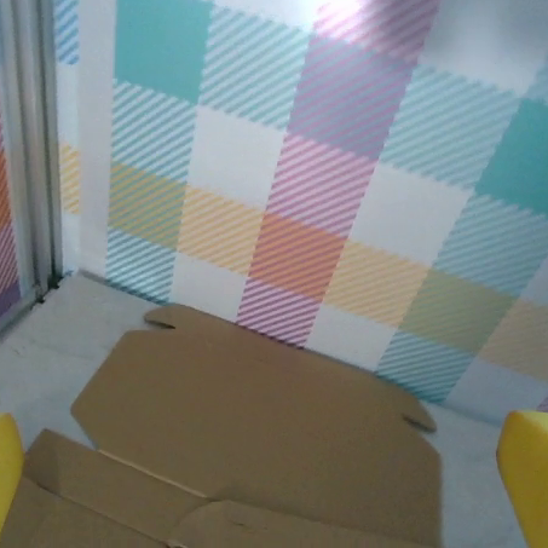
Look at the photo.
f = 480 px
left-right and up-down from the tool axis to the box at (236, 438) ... Left by 19 mm and down by 282 mm
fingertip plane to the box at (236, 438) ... 266 mm
